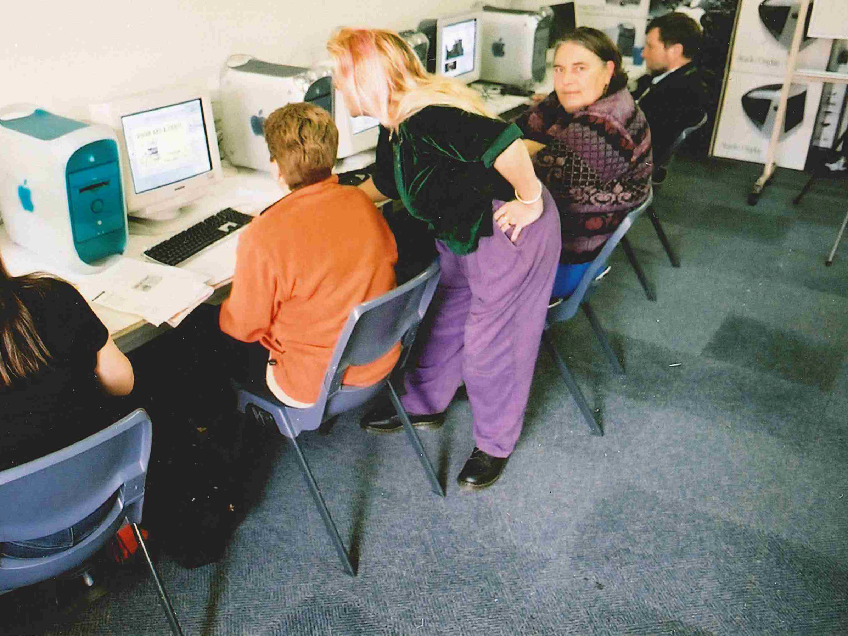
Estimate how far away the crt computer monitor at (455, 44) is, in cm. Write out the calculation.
Edge pixels: (465, 14), (465, 83)
Real span ≈ 35.0 cm
Span in pixels = 83 - 14 = 69 px
Focal length ≈ 750 px
Depth = focal length · real span / span in pixels = 750 · 35.0 / 69 = 380.4 cm
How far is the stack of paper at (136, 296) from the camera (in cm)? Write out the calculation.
Edge pixels: (77, 284), (212, 292)
Real span ≈ 36.6 cm
Span in pixels = √((212 - 77)² + (292 - 284)²) = 135 px
Depth = focal length · real span / span in pixels = 750 · 36.6 / 135 = 203.3 cm
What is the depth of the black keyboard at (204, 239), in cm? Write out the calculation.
Edge pixels: (155, 261), (243, 212)
Real span ≈ 31.5 cm
Span in pixels = √((243 - 155)² + (261 - 212)²) = 101 px
Depth = focal length · real span / span in pixels = 750 · 31.5 / 101 = 233.9 cm
